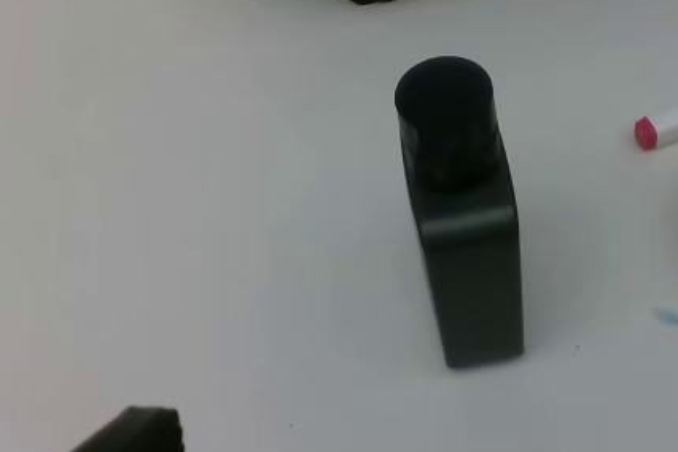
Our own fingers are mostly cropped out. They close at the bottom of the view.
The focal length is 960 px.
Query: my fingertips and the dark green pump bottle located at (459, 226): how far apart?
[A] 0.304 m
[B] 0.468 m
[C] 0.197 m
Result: C
